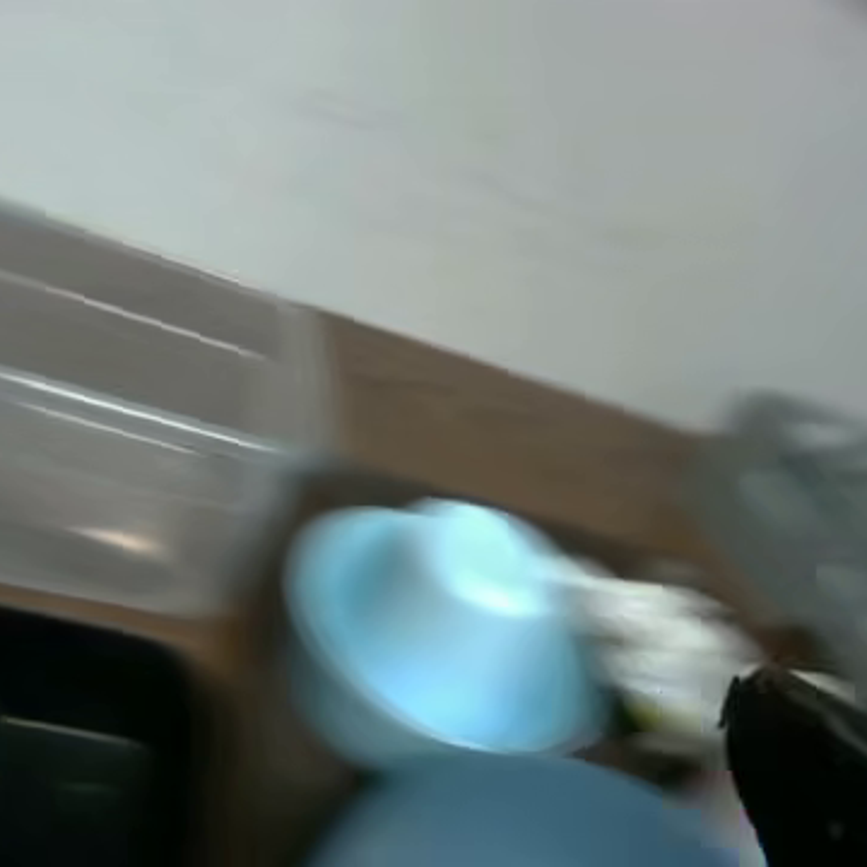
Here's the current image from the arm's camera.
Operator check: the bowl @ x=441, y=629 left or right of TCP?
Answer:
The answer is right.
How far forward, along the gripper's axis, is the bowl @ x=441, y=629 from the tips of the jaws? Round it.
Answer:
Still 14 cm.
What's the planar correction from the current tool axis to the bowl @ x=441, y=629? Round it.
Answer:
The gripper should go 3 cm to the right and 11 cm down.
